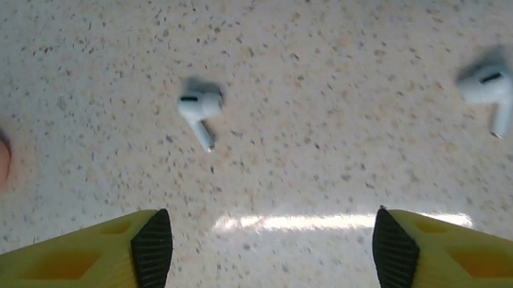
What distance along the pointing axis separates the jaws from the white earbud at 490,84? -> ~6.7 centimeters
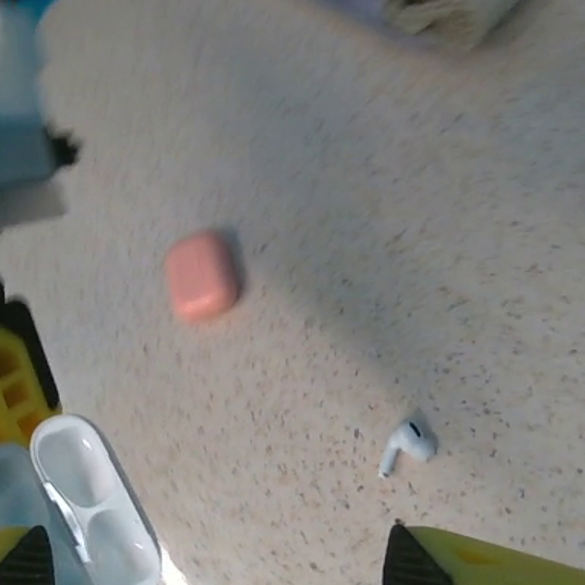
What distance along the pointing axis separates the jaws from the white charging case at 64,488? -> ~6.8 centimeters
